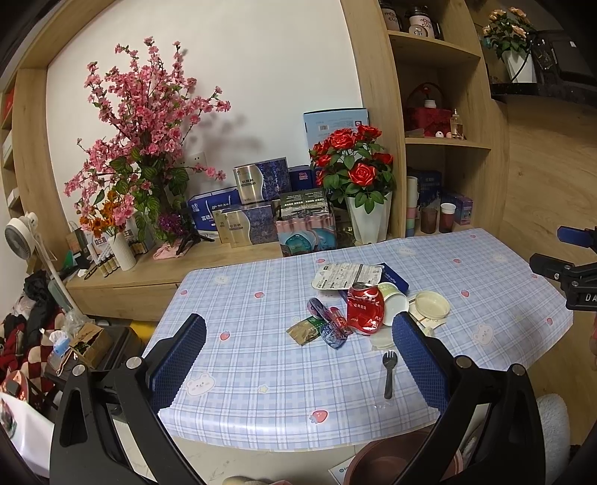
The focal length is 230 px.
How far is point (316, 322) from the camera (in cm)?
48.4
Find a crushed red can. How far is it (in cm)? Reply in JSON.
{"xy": [365, 299], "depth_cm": 41.1}
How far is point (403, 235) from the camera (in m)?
0.76
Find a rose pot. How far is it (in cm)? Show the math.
Pixel: (369, 228)
Edges: (351, 221), (389, 216)
Apparent size = sqrt((389 - 351)^2 + (221 - 216)^2) = 38 px
Actual size ≈ 13.7 cm
Depth = focal length * actual size / apparent size = 230 * 13.7 / 38 = 82.9 cm
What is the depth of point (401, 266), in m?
0.63
